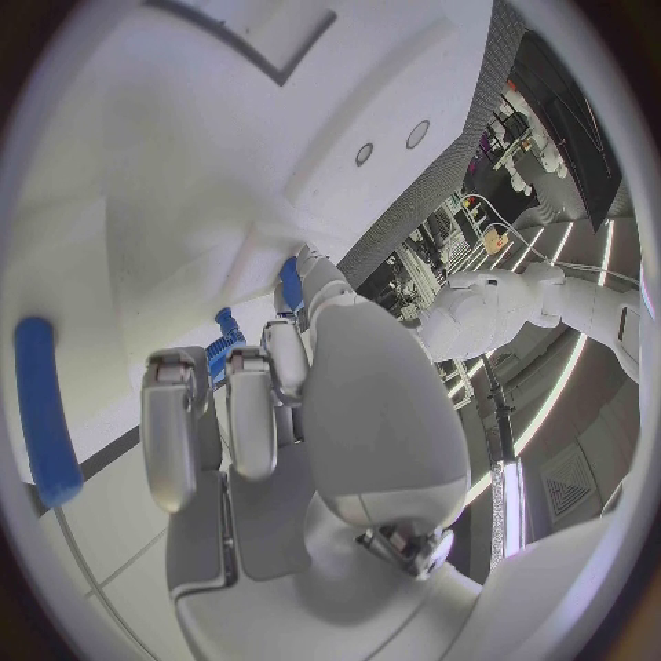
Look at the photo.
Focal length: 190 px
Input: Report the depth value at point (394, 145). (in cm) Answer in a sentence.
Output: Point (394, 145) lies at roughly 9.5 centimetres from the camera.
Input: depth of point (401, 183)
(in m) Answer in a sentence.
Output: Seen from the camera, point (401, 183) lies at a depth of 0.159 metres.
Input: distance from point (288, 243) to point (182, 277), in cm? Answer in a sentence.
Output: Point (288, 243) and point (182, 277) are 7.2 centimetres apart.
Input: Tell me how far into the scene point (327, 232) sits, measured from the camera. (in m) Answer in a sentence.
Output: The camera sees point (327, 232) at a depth of 0.146 metres.
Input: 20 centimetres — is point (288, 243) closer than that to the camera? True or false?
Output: true
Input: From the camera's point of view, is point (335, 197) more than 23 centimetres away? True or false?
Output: false
